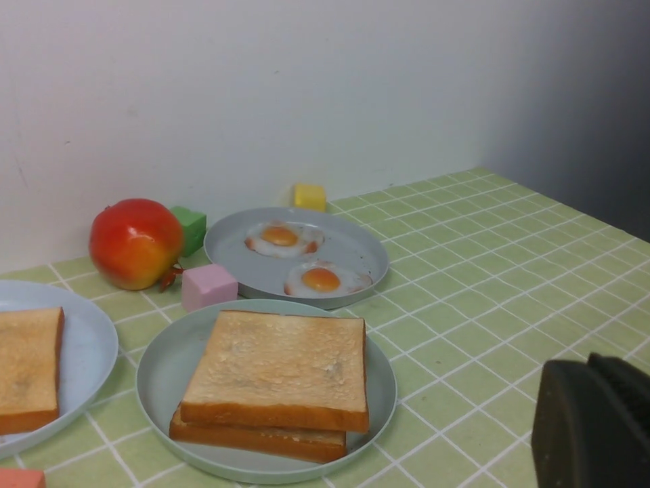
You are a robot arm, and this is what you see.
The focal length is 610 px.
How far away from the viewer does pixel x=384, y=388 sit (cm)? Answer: Depth: 46.0 centimeters.
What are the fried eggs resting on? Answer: The fried eggs are on a round grey plate near the wall.
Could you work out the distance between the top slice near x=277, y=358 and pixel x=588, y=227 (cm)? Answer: Estimated: 57.7 centimeters.
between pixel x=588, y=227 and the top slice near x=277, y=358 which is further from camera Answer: Pixel x=588, y=227 is deeper.
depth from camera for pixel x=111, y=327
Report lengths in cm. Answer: Somewhere near 46.9 centimeters.
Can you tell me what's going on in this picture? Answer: A table against a pale wall holds plates of toast and fried eggs, along with a red and yellow fruit and some small colored blocks, with part of a dark gripper at the lower right.
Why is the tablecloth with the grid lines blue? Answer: The gridded surface is actually light green with white lines, not blue.
